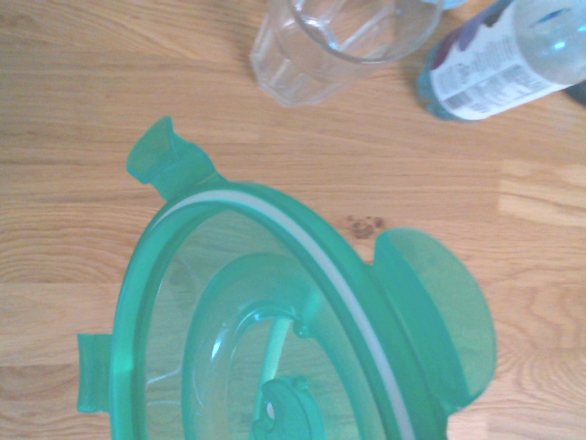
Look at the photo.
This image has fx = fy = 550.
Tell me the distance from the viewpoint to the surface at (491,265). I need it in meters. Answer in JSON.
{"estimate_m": 0.467}
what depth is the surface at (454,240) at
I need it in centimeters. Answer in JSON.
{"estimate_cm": 45.6}
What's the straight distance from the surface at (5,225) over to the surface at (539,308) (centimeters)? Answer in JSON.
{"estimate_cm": 42.0}
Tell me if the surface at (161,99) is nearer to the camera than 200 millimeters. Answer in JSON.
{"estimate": false}
